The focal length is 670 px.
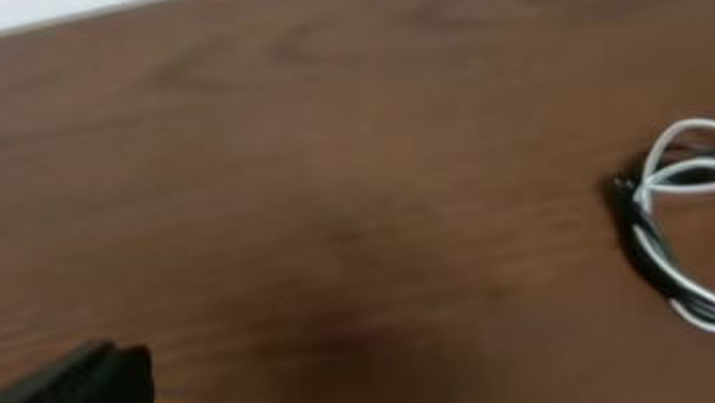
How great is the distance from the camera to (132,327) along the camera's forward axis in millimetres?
396

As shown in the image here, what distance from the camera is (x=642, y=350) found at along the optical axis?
0.35 meters

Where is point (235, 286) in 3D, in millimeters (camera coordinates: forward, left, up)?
(403, 68, -48)

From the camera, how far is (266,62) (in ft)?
1.67

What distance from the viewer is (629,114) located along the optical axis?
0.44 metres

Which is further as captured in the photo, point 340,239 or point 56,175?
point 56,175

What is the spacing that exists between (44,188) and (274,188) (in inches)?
5.90

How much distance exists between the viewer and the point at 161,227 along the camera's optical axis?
1.423 feet

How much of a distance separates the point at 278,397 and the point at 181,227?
12.9 centimetres

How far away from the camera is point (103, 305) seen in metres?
0.41

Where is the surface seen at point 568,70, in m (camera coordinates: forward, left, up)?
(0.469, -0.155, 0.096)

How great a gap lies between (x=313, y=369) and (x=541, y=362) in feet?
0.40

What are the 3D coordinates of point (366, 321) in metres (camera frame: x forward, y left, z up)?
(0.379, -0.007, -0.066)

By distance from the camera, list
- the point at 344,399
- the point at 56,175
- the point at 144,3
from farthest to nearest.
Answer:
the point at 144,3
the point at 56,175
the point at 344,399

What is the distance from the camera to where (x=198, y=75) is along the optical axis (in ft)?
1.67

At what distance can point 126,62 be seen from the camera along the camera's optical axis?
1.725 feet

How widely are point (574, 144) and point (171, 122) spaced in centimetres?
27.8

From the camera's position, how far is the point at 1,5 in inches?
21.47

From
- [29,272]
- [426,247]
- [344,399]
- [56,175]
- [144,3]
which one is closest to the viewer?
[344,399]

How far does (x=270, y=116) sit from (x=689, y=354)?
30.8 centimetres

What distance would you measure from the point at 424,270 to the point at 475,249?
3.3cm

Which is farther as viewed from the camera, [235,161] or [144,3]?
[144,3]

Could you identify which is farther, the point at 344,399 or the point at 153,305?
the point at 153,305
